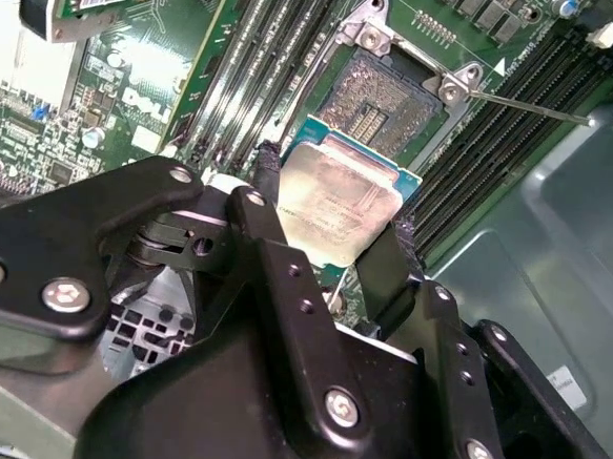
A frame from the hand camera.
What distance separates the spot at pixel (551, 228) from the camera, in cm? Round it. ~20 centimetres
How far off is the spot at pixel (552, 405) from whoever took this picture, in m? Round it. ~0.09 metres
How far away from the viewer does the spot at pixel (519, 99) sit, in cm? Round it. ~20 centimetres
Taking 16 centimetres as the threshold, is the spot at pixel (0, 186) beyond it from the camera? Yes
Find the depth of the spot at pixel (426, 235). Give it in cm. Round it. ~25 centimetres
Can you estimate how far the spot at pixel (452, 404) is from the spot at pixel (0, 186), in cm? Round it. ~26 centimetres
